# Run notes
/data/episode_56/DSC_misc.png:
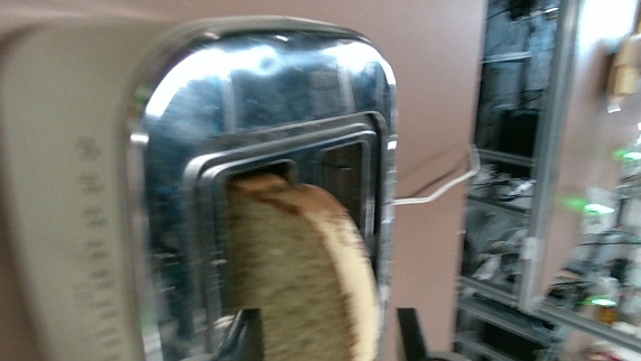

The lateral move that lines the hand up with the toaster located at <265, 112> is 2.5 cm left.
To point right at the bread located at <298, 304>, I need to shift 1.3 cm left and 0.5 cm up.
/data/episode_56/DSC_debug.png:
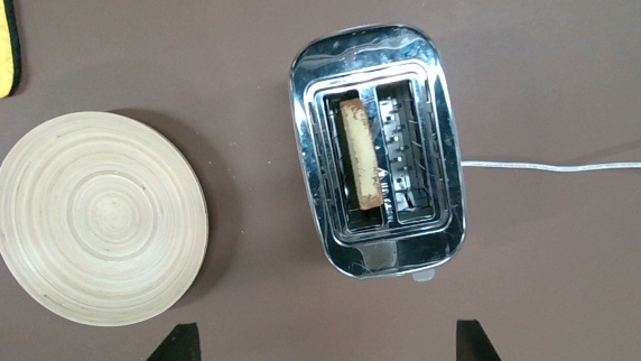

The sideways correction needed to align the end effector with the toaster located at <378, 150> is 3.4 cm right.
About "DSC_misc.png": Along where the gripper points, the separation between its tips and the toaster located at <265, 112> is 1.3 cm.
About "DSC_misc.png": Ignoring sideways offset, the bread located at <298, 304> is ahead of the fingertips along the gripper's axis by 1.0 cm.
